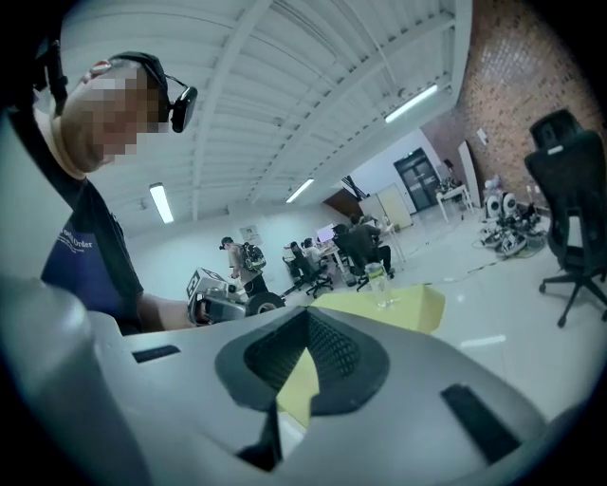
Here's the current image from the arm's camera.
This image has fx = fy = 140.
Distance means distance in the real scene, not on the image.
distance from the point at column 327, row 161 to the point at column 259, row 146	2.07 m.
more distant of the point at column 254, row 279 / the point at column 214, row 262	The point at column 214, row 262.
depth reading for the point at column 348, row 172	3.94 m.
